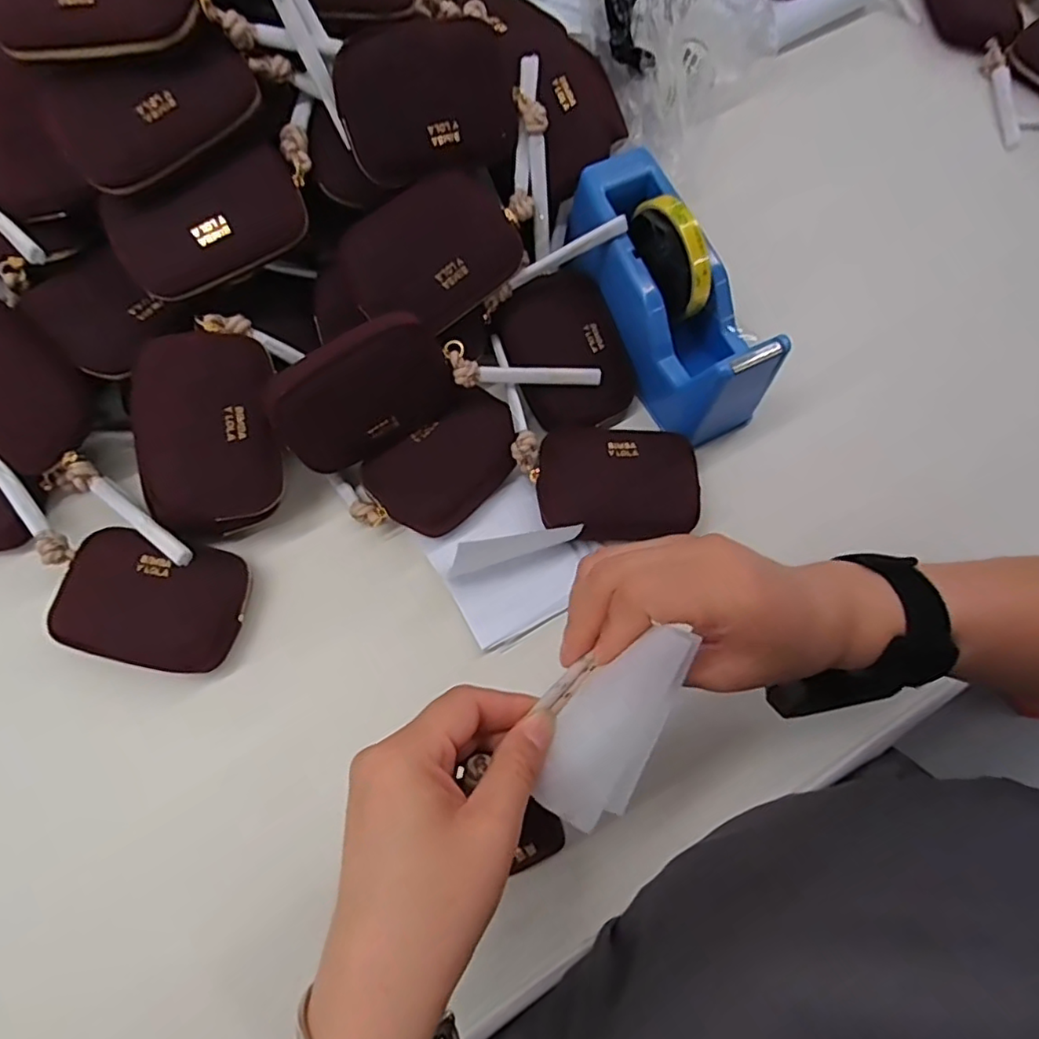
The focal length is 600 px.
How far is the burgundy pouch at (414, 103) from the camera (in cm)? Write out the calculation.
Endpoints: (336, 103), (513, 103)
Real size ≈ 11.8 cm
Size in pixels = 513 - 336 = 177 px
Depth = focal length * real size / size in pixels = 600 * 11.8 / 177 = 40.0 cm
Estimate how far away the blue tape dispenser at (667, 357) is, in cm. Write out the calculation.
Endpoints: (577, 182), (752, 417)
Real size ≈ 21.0 cm
Size in pixels = sqrt((752 - 577)^2 + (417 - 182)^2) = 293 px
Depth = focal length * real size / size in pixels = 600 * 21.0 / 293 = 43.0 cm
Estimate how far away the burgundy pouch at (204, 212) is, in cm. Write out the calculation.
Endpoints: (116, 258), (300, 191)
Real size ≈ 12.3 cm
Size in pixels = sqrt((300 - 116)^2 + (258 - 191)^2) = 196 px
Depth = focal length * real size / size in pixels = 600 * 12.3 / 196 = 37.7 cm
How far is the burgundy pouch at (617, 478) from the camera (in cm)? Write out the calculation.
Endpoints: (535, 484), (699, 484)
Real size ≈ 11.9 cm
Size in pixels = 699 - 535 = 164 px
Depth = focal length * real size / size in pixels = 600 * 11.9 / 164 = 43.5 cm
